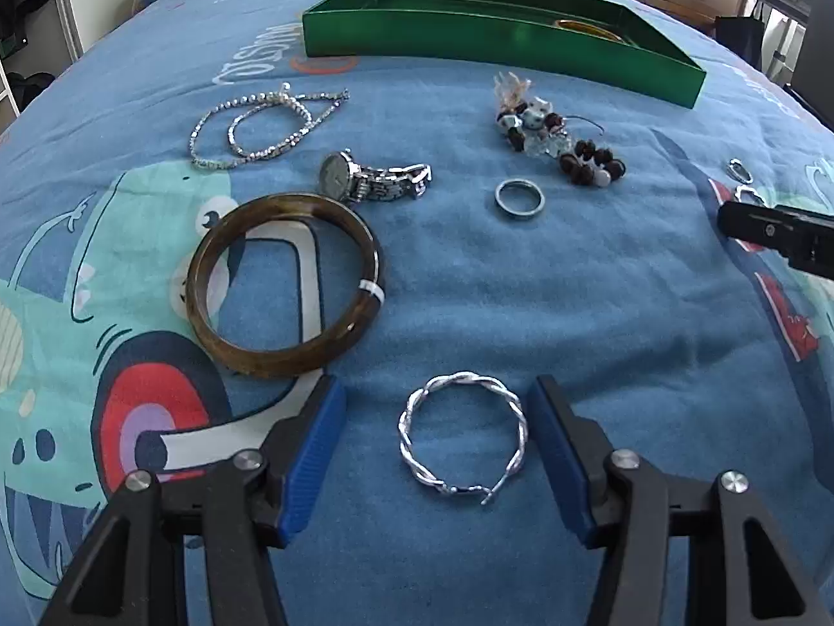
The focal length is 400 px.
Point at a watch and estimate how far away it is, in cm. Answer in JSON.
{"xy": [344, 180], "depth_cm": 15.5}
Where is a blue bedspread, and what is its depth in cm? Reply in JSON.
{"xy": [708, 357], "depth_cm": 12.0}
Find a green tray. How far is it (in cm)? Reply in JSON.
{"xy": [395, 15], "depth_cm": 22.1}
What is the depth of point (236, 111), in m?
0.202
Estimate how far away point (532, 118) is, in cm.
19.1
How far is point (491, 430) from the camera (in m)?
0.108
